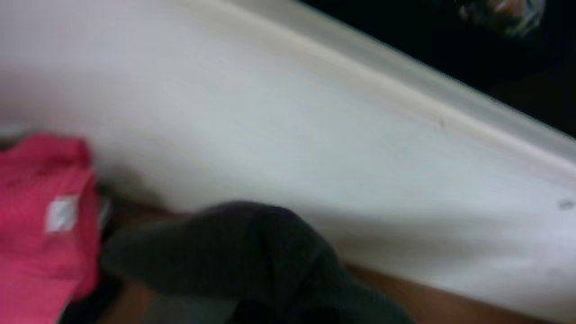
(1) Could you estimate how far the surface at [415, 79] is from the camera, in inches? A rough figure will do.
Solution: Close to 13in.
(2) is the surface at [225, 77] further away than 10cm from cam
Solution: Yes.
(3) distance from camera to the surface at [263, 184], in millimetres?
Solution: Depth: 451mm.
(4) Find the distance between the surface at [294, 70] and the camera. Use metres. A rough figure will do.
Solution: Estimated at 0.30m.
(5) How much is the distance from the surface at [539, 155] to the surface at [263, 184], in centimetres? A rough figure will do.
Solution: My estimate is 35cm.
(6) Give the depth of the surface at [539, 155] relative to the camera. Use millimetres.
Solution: The surface at [539, 155] sits about 338mm away.
